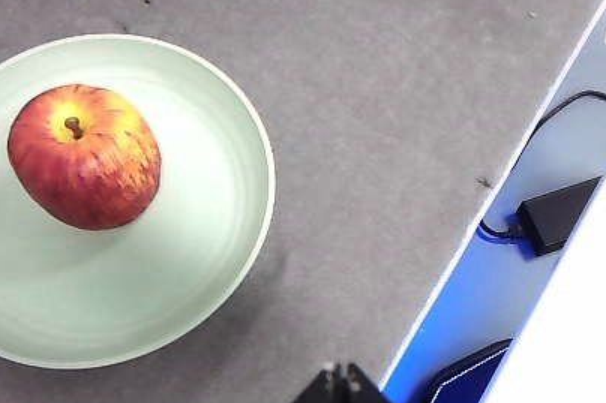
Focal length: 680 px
A string stretched from the plate at pixel (29, 294) to the apple at pixel (86, 156) would measure 0.095 m.
In reality, the apple is 0.070 m wide.
The camera sees the plate at a depth of 0.377 m.
